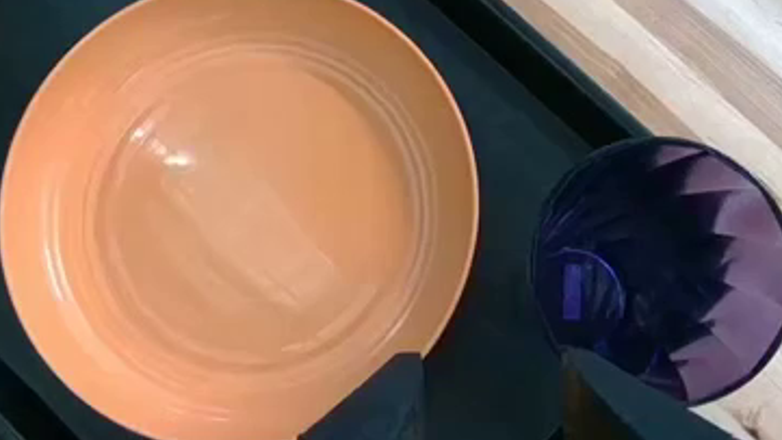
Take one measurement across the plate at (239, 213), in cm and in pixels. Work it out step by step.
Actual size ≈ 25.1 cm
Edges: (32, 343), (435, 72)
Size in the image = sqrt((435 - 32)^2 + (343 - 72)^2) = 486 px
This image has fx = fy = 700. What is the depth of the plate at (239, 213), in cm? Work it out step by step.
Depth = focal length * actual size / size in the image = 700 * 25.1 / 486 = 36.2 cm
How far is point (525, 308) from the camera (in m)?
0.390
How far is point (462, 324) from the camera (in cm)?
38.8
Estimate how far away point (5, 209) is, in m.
0.364
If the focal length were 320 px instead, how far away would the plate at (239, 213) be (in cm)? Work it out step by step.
Depth = focal length * actual size / size in the image = 320 * 25.1 / 486 = 16.5 cm
